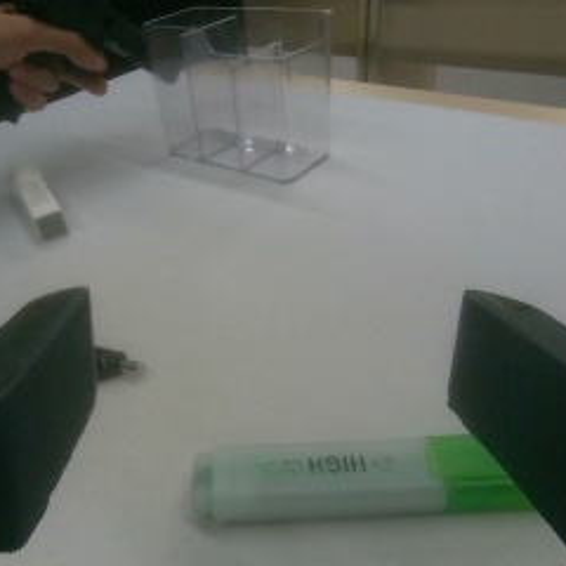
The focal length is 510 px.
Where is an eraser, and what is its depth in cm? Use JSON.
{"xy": [36, 199], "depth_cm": 34.6}
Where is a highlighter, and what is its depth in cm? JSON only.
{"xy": [373, 477], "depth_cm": 16.5}
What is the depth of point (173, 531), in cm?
17.4
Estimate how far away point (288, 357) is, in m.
0.233
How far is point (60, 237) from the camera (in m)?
0.342
